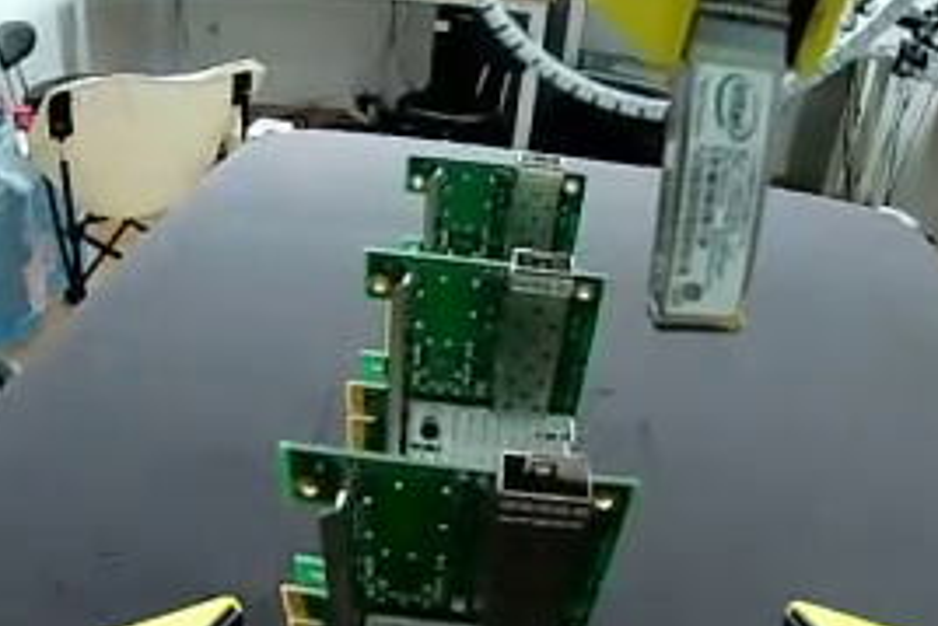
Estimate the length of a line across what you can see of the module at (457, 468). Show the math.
Real size ~ 5.7 cm
Edges: (285, 468), (593, 468)
Size in the image = 593 - 285 = 308 px
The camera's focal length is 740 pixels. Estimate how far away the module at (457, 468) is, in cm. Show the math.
Depth = focal length * real size / size in the image = 740 * 5.7 / 308 = 13.7 cm
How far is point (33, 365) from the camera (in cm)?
35.9
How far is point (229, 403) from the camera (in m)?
0.360
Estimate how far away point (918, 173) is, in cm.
220.1
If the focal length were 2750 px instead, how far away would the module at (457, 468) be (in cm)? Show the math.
Depth = focal length * real size / size in the image = 2750 * 5.7 / 308 = 50.9 cm
